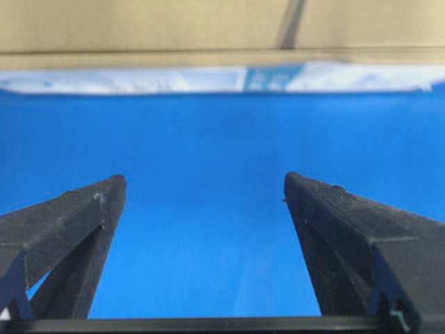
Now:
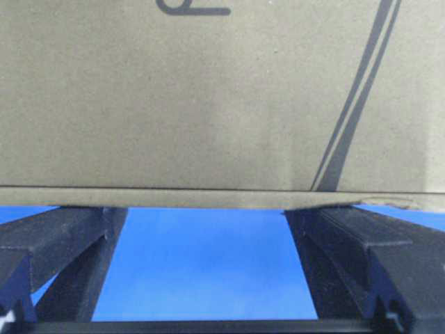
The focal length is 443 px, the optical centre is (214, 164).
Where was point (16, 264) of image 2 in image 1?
on the gripper
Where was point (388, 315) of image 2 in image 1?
on the gripper
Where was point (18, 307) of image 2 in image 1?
on the gripper
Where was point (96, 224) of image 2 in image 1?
on the gripper
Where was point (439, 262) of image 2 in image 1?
on the gripper
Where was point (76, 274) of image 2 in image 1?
on the gripper
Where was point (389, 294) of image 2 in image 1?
on the gripper
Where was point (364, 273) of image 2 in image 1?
on the gripper
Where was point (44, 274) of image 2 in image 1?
on the gripper
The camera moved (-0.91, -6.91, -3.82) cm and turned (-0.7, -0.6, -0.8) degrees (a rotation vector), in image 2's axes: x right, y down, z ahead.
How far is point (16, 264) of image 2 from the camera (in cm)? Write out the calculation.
Same point in image 1: it moves with the camera, so can't triangulate
Depth ≈ 8.9 cm
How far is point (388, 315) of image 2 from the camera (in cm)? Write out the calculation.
Same point in image 1: it moves with the camera, so can't triangulate
Depth ≈ 8.5 cm
